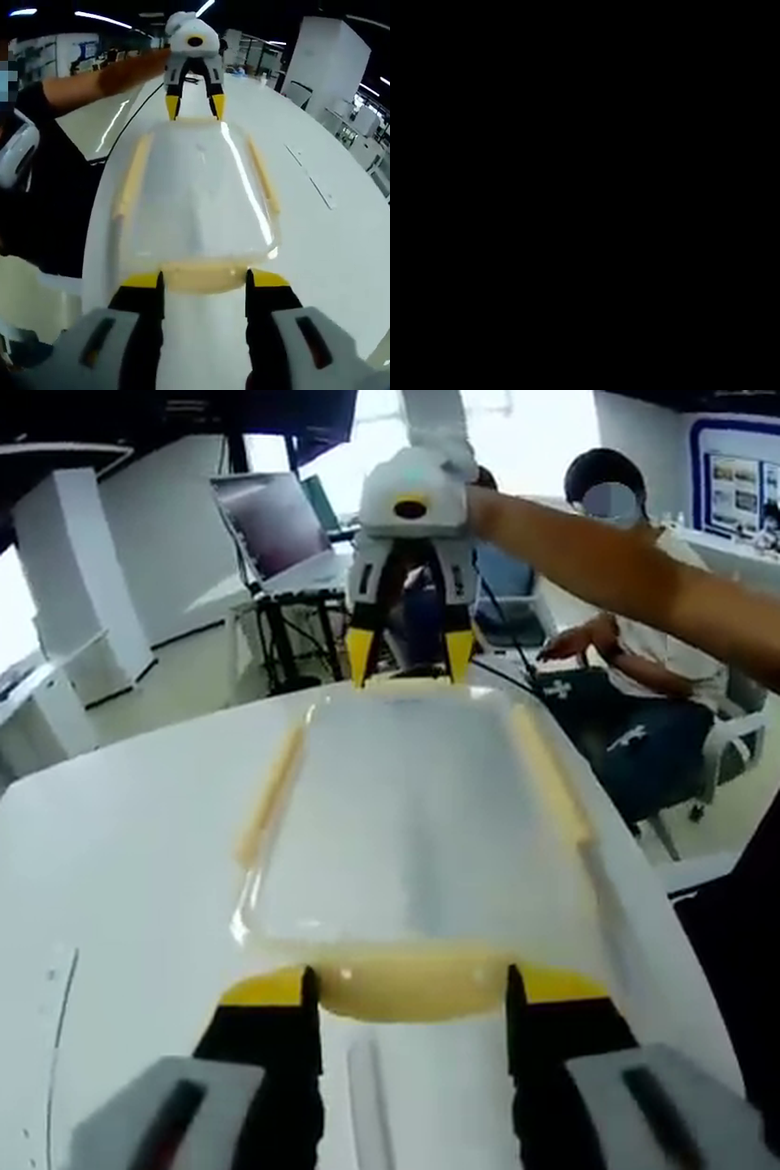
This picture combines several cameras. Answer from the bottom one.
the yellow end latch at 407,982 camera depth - 109 mm
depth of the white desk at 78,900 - 358 mm
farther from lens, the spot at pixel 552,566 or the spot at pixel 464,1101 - the spot at pixel 552,566
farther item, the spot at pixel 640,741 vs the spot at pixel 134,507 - the spot at pixel 134,507
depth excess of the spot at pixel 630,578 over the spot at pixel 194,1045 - 53 mm
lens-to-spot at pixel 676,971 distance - 206 mm
